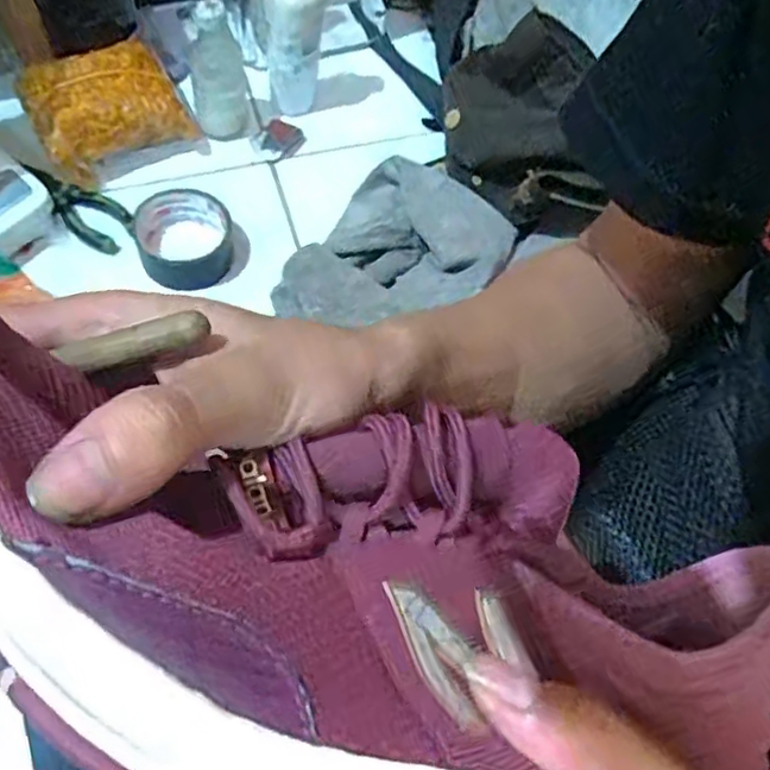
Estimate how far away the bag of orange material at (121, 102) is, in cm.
71.4
